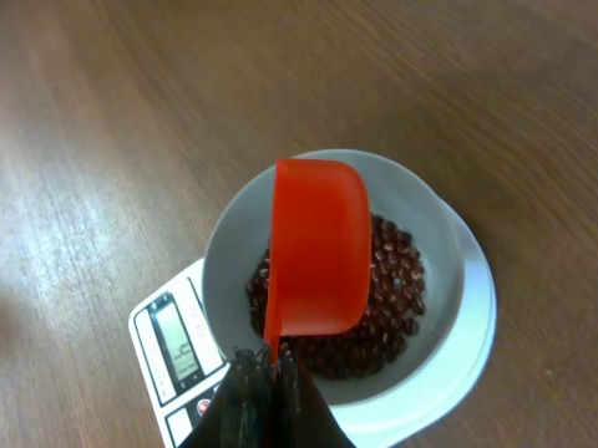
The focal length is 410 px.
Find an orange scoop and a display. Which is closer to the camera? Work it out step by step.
Orange scoop: at (320, 244), depth ≈ 10.0 cm
Display: at (176, 340), depth ≈ 26.9 cm
Comparison: 10.0 < 26.9
Closer: orange scoop
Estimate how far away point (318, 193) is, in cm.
10.5
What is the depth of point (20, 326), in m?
0.345
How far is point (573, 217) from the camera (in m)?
0.234
